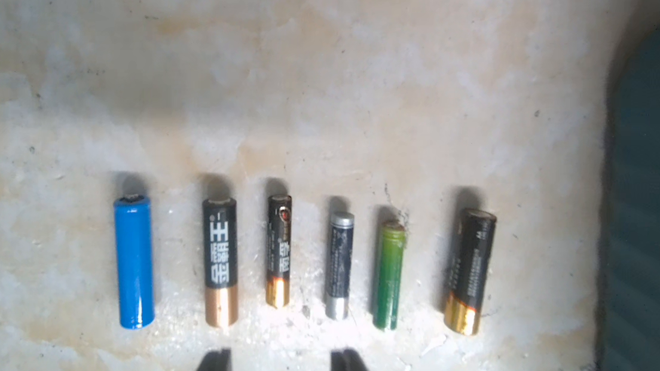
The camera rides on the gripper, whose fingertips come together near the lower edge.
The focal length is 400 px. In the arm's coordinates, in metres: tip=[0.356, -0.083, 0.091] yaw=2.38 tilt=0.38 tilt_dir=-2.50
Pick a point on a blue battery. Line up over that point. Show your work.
Blue battery: at (132, 207)
Going straight down, the gripper lands at: (281, 256)
Gap right in the image ≈ -0.057 m
Gap up in the image ≈ 0.020 m
Image right, in the arm's axes = (cos(yaw), sin(yaw)) = (cos(2.38), sin(2.38)) = (-0.724, 0.690)
Image up, in the arm's axes = (-sin(yaw), cos(yaw)) = (-0.690, -0.724)
Move = gap right * image right + gap up * image up = -0.057 * (-0.724, 0.690) + 0.020 * (-0.690, -0.724) = (0.027, -0.054) m
New position = tip + move = (0.356, -0.083) + (0.027, -0.054) = (0.383, -0.137) m
Length of the move = sqrt(0.027^2 + (-0.054)^2) = 0.060 m
Already lined up (within 0.02 m)? 0.060 >= 0.02, so no
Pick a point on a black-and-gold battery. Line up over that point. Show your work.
Black-and-gold battery: at (279, 209)
Going straight down, the gripper lands at: (281, 256)
Gap right in the image ≈ 0.000 m
Gap up in the image ≈ 0.018 m
Image right, in the arm's axes = (cos(yaw), sin(yaw)) = (cos(2.38), sin(2.38)) = (-0.724, 0.690)
Image up, in the arm's axes = (-sin(yaw), cos(yaw)) = (-0.690, -0.724)
Move = gap right * image right + gap up * image up = 0.000 * (-0.724, 0.690) + 0.018 * (-0.690, -0.724) = (-0.012, -0.013) m
New position = tip + move = (0.356, -0.083) + (-0.012, -0.013) = (0.344, -0.096) m
Length of the move = sqrt((-0.012)^2 + (-0.013)^2) = 0.018 m
Already lined up (within 0.02 m)? 0.018 < 0.02, so yes
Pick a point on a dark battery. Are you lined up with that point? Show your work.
Dark battery: at (339, 219)
Going straight down, the gripper lands at: (281, 256)
Gap right in the image ≈ 0.024 m
Gap up in the image ≈ 0.013 m
Image right, in the arm's axes = (cos(yaw), sin(yaw)) = (cos(2.38), sin(2.38)) = (-0.724, 0.690)
Image up, in the arm's axes = (-sin(yaw), cos(yaw)) = (-0.690, -0.724)
Move = gap right * image right + gap up * image up = 0.024 * (-0.724, 0.690) + 0.013 * (-0.690, -0.724) = (-0.026, 0.007) m
New position = tip + move = (0.356, -0.083) + (-0.026, 0.007) = (0.330, -0.076) m
Length of the move = sqrt((-0.026)^2 + 0.007^2) = 0.027 m
Lined up (within 0.02 m)? 0.027 >= 0.02, so no
